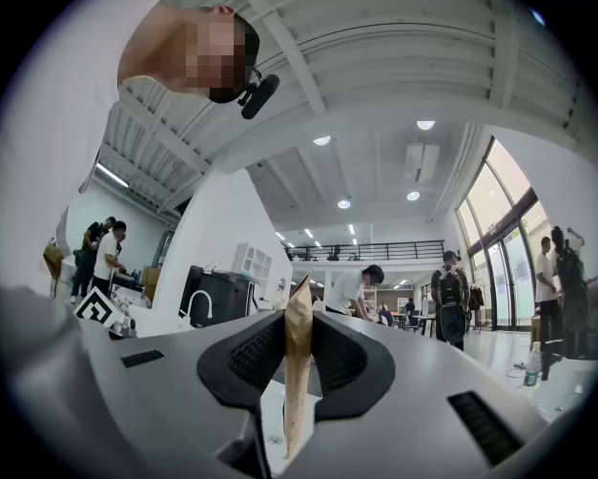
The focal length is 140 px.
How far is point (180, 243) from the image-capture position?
125.6cm

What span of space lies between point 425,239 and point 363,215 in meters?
3.006

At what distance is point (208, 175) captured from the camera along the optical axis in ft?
5.232

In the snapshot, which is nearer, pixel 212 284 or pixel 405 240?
pixel 212 284

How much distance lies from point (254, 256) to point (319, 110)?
9.355 ft

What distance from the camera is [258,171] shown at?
5.529 m

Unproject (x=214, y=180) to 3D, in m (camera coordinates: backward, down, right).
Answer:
(-1.610, -0.750, -1.084)

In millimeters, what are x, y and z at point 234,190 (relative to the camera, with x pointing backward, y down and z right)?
(-2792, -1034, -1364)

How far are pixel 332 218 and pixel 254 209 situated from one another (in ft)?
15.176

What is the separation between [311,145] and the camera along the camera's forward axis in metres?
4.658

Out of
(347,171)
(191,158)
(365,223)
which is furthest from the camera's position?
(365,223)

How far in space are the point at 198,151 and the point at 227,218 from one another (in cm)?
130.5

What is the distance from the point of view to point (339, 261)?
6.223 m

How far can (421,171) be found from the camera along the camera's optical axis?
3406mm

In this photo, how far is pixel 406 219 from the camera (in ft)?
19.000

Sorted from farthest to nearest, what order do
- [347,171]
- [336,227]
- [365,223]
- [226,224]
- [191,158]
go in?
[336,227], [365,223], [347,171], [226,224], [191,158]

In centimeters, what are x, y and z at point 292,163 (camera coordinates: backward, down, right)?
(-538.2, -304.8, -26.8)

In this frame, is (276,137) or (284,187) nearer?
(276,137)

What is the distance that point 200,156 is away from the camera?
174.2cm

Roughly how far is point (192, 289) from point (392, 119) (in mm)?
2668

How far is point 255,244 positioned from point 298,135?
263.7cm

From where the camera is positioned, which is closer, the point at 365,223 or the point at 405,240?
the point at 405,240

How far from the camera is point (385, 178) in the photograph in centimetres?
507.5
